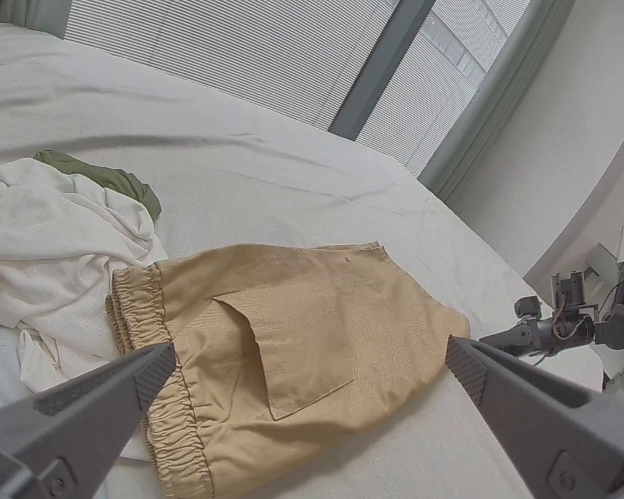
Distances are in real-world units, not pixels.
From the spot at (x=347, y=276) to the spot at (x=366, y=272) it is 4.7 centimetres.
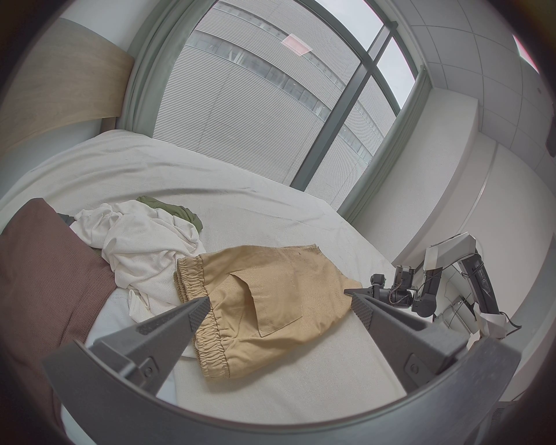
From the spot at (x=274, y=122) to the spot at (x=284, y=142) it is 19.7 centimetres.
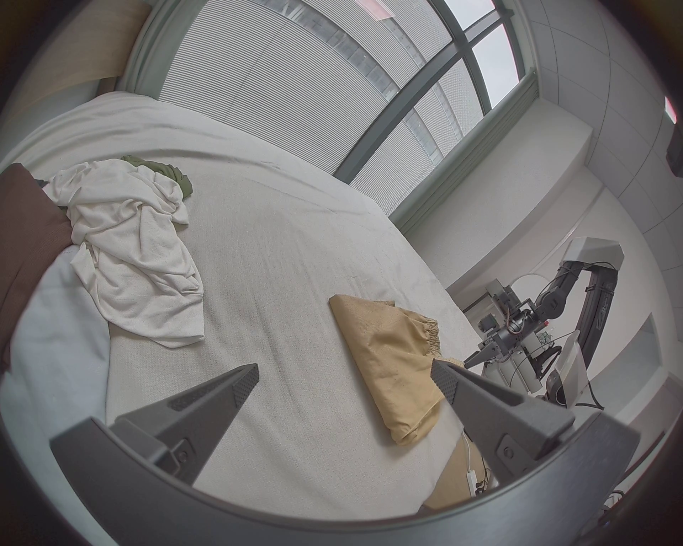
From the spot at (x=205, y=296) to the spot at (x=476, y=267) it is 219.3 centimetres.
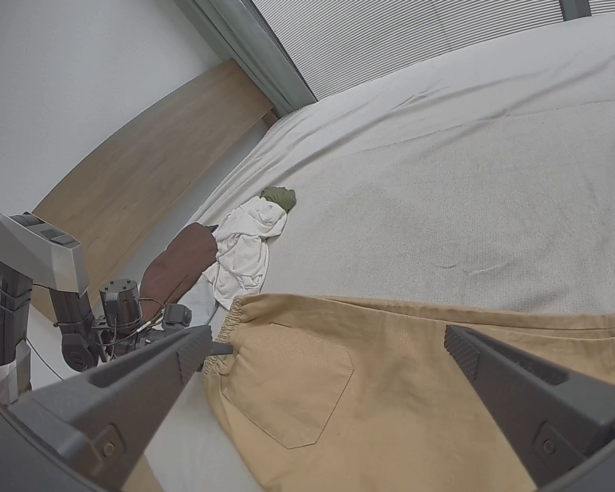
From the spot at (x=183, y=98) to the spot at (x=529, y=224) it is 132.0 centimetres.
